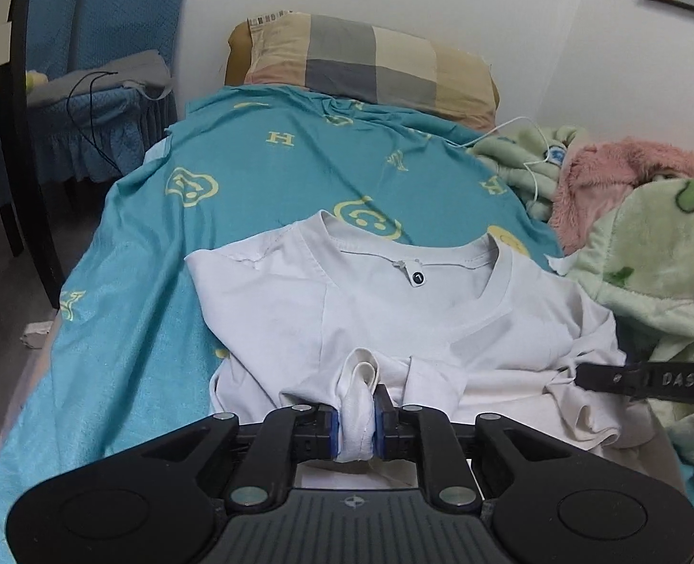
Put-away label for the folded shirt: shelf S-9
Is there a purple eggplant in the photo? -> No, there is no purple eggplant in the photo.
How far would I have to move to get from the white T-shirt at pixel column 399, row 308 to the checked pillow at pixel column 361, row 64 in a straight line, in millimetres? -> around 742 millimeters
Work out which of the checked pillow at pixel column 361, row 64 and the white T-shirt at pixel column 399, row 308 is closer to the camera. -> the white T-shirt
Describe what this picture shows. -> A black gripper is pinching a fold of a white T-shirt spread on a bed with a teal patterned sheet, with a checked pillow and fluffy blankets behind it.
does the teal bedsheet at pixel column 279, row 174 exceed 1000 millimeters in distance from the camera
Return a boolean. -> false
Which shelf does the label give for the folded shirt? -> Shelf S-9
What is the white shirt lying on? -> A teal bedsheet
